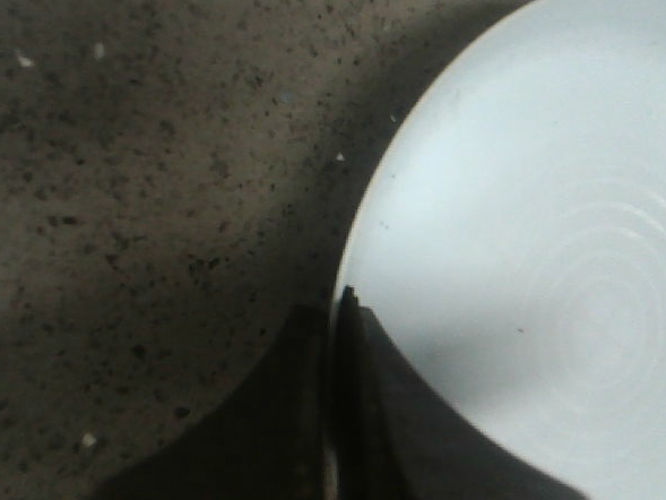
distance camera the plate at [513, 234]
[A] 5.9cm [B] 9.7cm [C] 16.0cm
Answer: C
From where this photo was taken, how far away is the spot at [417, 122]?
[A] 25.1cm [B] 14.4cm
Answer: B
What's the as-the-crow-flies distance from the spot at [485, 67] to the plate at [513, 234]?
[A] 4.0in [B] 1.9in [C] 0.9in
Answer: B
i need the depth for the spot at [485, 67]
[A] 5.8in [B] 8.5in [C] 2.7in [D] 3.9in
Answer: A
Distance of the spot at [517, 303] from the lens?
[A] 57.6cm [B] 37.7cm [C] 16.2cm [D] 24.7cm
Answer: C
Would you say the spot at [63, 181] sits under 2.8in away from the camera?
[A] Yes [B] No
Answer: B
